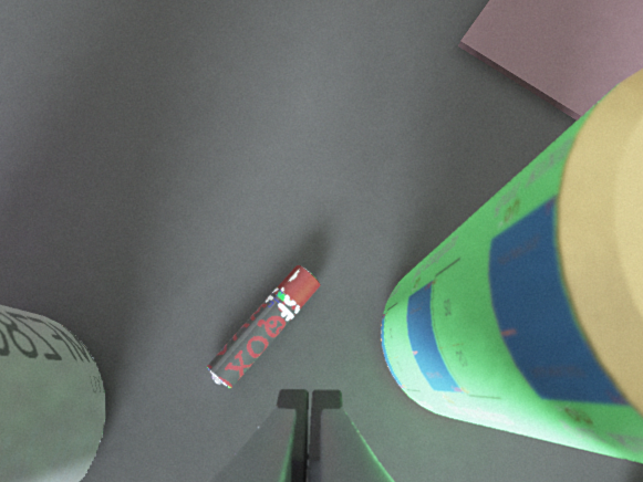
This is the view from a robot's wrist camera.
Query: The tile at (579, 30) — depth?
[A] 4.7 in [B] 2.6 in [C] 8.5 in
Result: C
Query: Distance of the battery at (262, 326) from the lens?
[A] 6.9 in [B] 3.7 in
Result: A
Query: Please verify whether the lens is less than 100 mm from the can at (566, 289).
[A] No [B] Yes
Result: B
